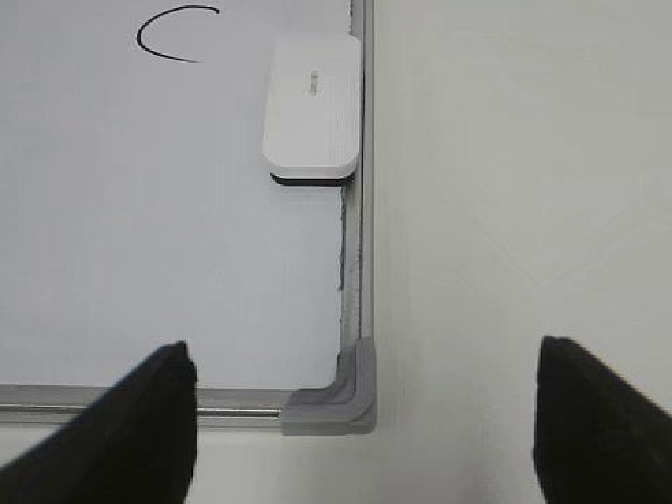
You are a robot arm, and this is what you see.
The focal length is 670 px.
Please tell me the depth of the white table at (x=572, y=150) as seen from the camera. (Unit: cm)
Answer: About 45.9 cm
Estimate how far from the lens the surface at (x=201, y=452) is. (Unit: cm)
Answer: About 33.9 cm
Could you work out the distance between the white table at (x=572, y=150) and the surface at (x=529, y=323) in cm?
Answer: About 14.7 cm
When you look at this picture and think about how far things are from the camera, which would you say is nearer, the surface at (x=523, y=165) or the surface at (x=336, y=287)?
Answer: The surface at (x=336, y=287)
From where this photo was taken, how far away is the surface at (x=529, y=323) in cm?
Answer: About 37.9 cm
Distance between the surface at (x=201, y=452) and the surface at (x=14, y=141) please
(Unit: cm)
Answer: About 26.1 cm
the depth at the surface at (x=14, y=141) in cm?
Answer: About 46.5 cm
